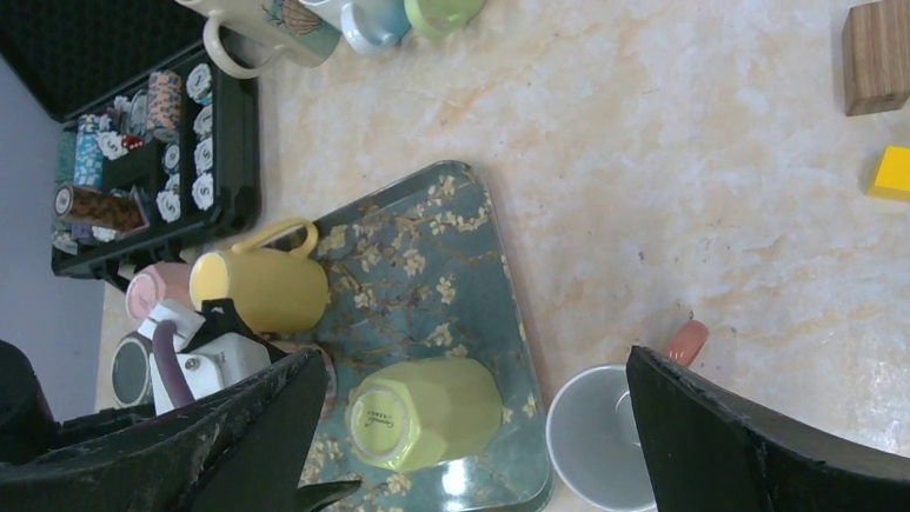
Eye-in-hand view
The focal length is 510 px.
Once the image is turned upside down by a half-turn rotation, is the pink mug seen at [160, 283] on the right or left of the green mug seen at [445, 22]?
right
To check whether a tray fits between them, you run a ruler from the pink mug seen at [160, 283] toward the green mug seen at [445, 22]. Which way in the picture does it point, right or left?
right
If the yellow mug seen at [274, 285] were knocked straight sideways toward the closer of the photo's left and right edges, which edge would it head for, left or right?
left
